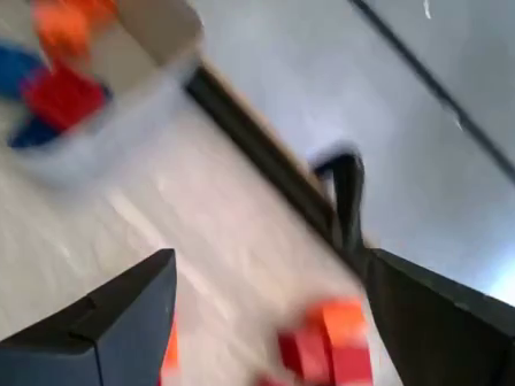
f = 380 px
Sweeping the gripper from the image's right edge toward its left edge, which object does it meet first, the orange block at pixel 336,315 or the red block at pixel 62,95?
Answer: The orange block.
Which way should a wrist camera swing, left or right, to re-center its view from the orange block at pixel 336,315 to the red block at pixel 62,95?
Answer: Left.
Sorting by position in the frame with the lowest in the image listed first, which of the orange block at pixel 336,315 or the red block at pixel 62,95 comes first?
Answer: The orange block.
